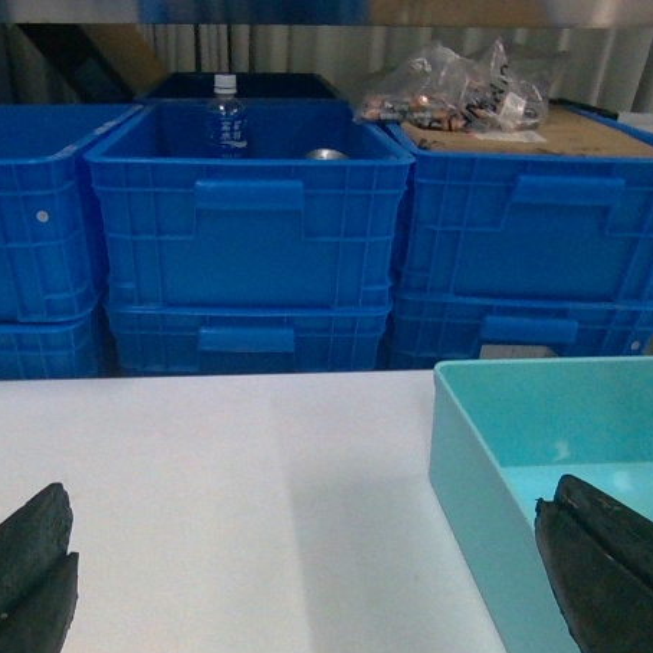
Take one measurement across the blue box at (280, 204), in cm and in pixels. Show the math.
Physical size ≈ 28.9 cm
Edges: (102, 204), (397, 204)
Size in pixels = 397 − 102 = 295 px
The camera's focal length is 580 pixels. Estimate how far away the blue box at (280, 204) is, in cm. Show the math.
Distance from the camera = focal length × physical size ÷ size in pixels = 580 × 28.9 ÷ 295 = 56.8 cm
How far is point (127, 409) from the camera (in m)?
0.555
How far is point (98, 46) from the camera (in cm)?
126.6
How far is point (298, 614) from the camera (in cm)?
36.4
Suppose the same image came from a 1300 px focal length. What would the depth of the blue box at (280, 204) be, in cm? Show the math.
Distance from the camera = focal length × physical size ÷ size in pixels = 1300 × 28.9 ÷ 295 = 127.4 cm
